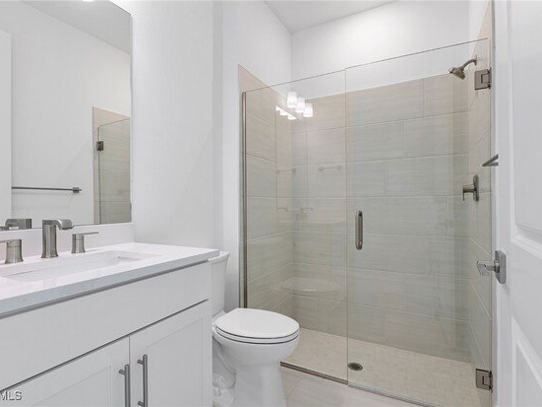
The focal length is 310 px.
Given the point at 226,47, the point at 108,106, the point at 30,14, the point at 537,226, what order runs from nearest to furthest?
the point at 537,226 → the point at 30,14 → the point at 108,106 → the point at 226,47

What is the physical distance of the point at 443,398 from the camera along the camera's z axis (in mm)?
1645

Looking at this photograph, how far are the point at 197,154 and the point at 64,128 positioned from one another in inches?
27.6

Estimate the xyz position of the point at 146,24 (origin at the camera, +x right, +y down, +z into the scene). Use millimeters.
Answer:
(-757, -1085, 1888)

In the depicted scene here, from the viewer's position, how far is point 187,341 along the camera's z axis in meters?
1.24

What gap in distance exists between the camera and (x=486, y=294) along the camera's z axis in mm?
1488

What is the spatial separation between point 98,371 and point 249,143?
157 cm

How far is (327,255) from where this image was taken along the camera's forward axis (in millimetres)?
2206

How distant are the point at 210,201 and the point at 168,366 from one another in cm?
102

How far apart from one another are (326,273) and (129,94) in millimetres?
1721

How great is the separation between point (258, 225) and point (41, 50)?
149 cm

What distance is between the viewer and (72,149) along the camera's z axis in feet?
5.03

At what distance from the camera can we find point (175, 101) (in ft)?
6.37

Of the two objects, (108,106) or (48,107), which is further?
(108,106)

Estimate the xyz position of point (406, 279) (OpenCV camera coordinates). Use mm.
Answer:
(841, 470, 1931)

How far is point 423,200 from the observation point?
6.10ft

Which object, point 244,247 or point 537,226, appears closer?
point 537,226

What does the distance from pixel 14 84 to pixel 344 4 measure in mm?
2262

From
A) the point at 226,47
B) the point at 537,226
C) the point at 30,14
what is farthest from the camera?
the point at 226,47

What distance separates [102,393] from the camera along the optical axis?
0.93 meters

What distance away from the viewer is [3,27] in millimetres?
1276

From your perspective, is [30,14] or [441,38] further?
[441,38]

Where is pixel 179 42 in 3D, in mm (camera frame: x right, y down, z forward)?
(-570, -998, 1940)
